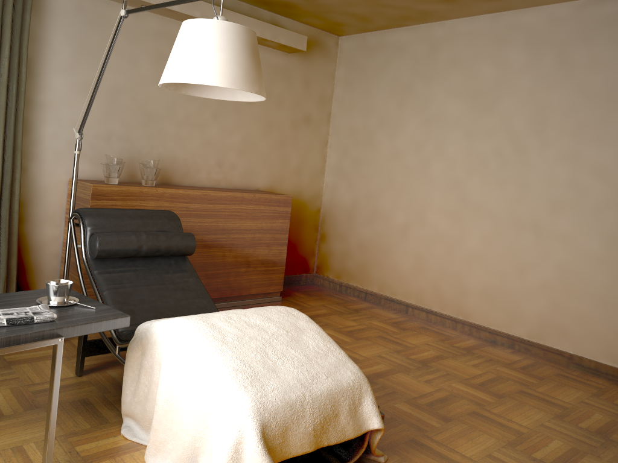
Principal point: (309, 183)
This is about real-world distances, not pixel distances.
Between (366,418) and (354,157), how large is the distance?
3.29m

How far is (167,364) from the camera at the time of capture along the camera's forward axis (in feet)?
6.40

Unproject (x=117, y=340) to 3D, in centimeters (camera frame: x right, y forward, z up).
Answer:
(-85, 238, -70)

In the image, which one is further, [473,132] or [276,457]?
[473,132]

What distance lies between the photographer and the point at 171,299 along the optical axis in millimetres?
2710

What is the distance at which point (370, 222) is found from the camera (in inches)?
192

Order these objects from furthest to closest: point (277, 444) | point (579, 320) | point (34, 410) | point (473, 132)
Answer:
point (473, 132) > point (579, 320) > point (34, 410) > point (277, 444)

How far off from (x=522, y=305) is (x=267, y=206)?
2043 mm

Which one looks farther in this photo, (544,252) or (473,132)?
(473,132)

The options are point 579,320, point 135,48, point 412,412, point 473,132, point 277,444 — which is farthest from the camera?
point 473,132

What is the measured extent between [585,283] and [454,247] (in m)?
0.99

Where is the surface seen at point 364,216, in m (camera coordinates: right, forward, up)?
(0.52, 4.92, -0.31)

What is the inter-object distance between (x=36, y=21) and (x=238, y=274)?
2.25 metres

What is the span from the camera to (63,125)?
11.8 feet

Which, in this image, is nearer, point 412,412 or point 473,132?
point 412,412

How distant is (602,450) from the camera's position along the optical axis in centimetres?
242

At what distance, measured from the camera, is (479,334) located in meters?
4.02

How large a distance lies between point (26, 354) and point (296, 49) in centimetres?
311

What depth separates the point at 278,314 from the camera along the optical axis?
224 centimetres

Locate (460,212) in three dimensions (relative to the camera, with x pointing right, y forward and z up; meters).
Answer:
(1.20, 4.20, -0.23)

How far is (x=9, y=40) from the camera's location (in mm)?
3026

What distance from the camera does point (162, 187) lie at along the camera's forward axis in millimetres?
3700

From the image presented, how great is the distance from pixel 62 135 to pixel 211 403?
251cm
